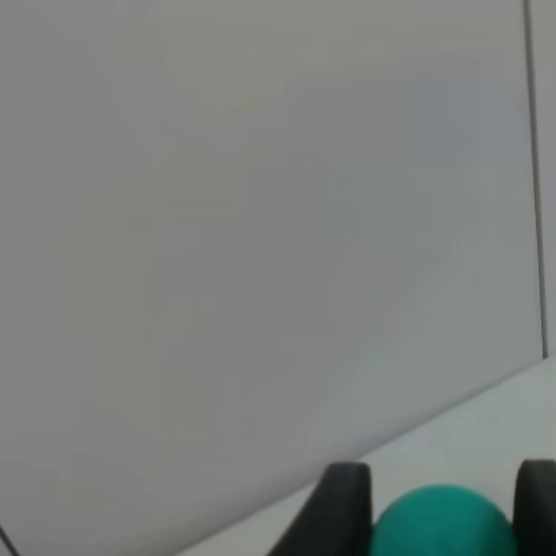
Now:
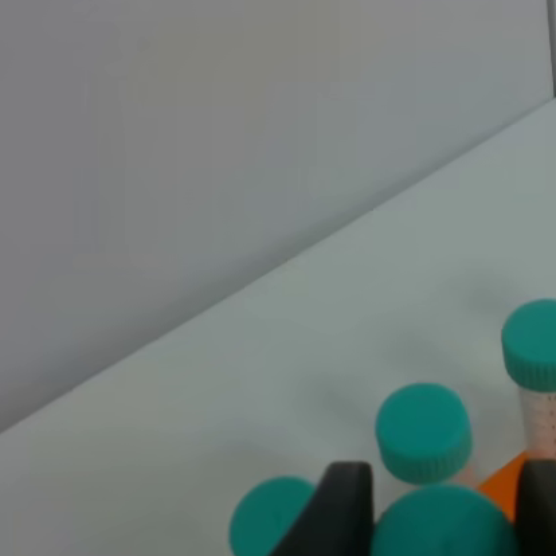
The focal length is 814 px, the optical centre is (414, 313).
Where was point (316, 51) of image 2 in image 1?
[435, 332]
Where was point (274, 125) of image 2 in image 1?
[402, 377]
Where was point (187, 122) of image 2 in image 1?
[349, 377]
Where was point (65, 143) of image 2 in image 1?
[276, 390]
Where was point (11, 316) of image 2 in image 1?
[222, 496]
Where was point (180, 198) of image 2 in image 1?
[337, 422]
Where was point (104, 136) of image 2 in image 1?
[299, 386]
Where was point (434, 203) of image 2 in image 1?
[506, 434]
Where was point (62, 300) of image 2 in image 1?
[254, 486]
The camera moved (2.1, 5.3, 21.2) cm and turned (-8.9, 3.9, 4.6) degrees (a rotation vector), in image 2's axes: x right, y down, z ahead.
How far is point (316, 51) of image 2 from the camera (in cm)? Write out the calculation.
In image 1: (435, 332)
Lens distortion: small
Without the rotation = (435, 332) rotated by (8.9, -3.9, -4.6) degrees = (376, 205)
Disparity in y = 205 - 51 = 154 px
Pixels from centre = 205 - 313 = -108 px
Depth = (focal length × move down - pixels from centre × move ahead) / disparity = (814 × 5.3 - (-108) × 21.2) / 154 = (4314.2 - (-2289.6)) / 154 = 6603.8 / 154 = 42.9 cm
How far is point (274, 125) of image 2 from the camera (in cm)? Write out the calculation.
In image 1: (402, 377)
Lens distortion: small
Without the rotation = (402, 377) rotated by (8.9, -3.9, -4.6) degrees = (346, 253)
Disparity in y = 253 - 125 = 128 px
Pixels from centre = 253 - 313 = -60 px
Depth = (focal length × move down - pixels from centre × move ahead) / disparity = (814 × 5.3 - (-60) × 21.2) / 128 = (4314.2 - (-1272)) / 128 = 5586.2 / 128 = 43.6 cm
